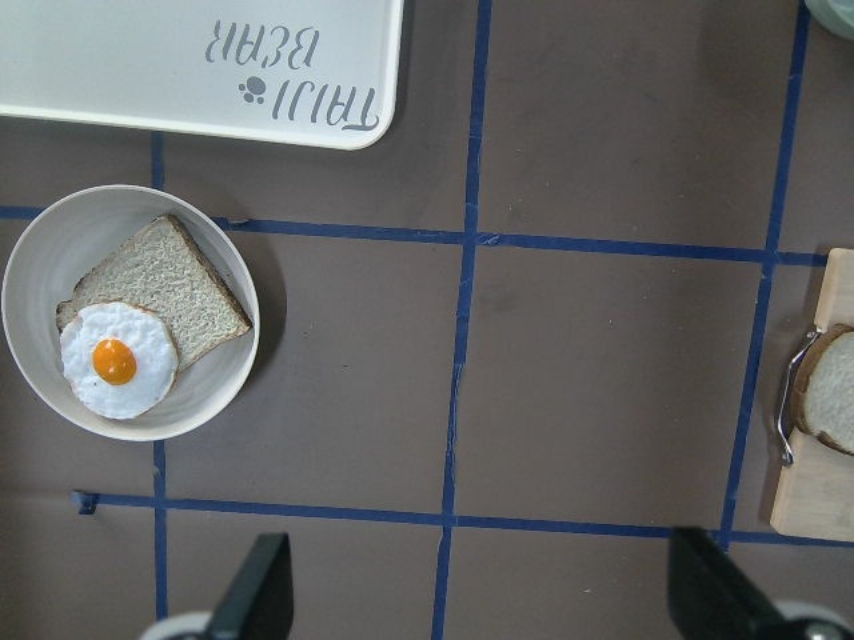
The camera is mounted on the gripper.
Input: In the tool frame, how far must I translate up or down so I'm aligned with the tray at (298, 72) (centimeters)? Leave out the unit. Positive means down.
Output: -20.8
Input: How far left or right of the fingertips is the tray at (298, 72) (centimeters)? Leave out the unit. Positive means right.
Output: -11.2
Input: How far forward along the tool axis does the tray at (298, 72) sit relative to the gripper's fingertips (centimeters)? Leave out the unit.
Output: 33.0
